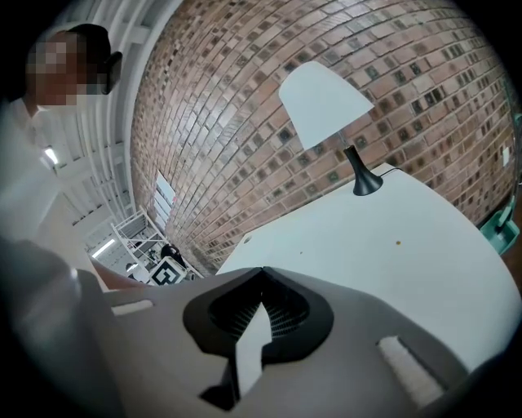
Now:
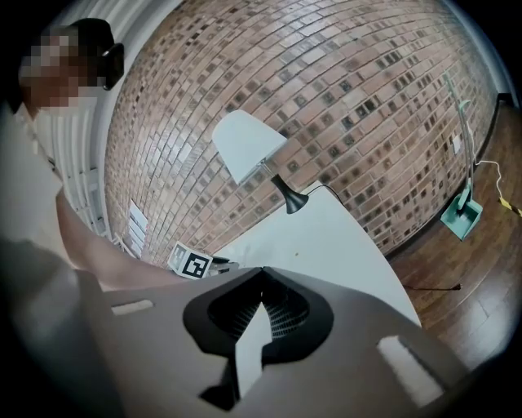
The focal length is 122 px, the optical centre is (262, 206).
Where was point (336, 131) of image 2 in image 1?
[406, 113]
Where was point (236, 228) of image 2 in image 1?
[279, 207]
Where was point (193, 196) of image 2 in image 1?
[233, 166]
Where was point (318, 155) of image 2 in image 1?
[388, 135]
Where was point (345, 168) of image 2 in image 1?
[411, 155]
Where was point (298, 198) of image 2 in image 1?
[370, 178]
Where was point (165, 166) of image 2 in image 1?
[202, 132]
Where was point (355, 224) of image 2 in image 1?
[455, 213]
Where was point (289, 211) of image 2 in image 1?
[357, 193]
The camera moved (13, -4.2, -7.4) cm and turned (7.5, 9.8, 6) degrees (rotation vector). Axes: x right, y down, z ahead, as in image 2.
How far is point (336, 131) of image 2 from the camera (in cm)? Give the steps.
In image 1: (406, 113)
Lens distortion: too large to triangulate
Depth: about 39.5 cm
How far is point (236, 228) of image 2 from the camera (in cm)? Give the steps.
In image 1: (279, 207)
Lens distortion: small
With the camera's turn undone = (279, 207) rotated by (-7.5, -9.8, -6) degrees = (259, 222)
Shift in x = 259 - 236 = 23 px
Pixels from centre = 259 - 262 = -3 px
Depth = (focal length * move right - pixels from centre * move ahead) / shift = (122 * 13 - (-3) * (-7.4)) / 23 = (1586 - 22.2) / 23 = 1563.8 / 23 = 68.0 cm
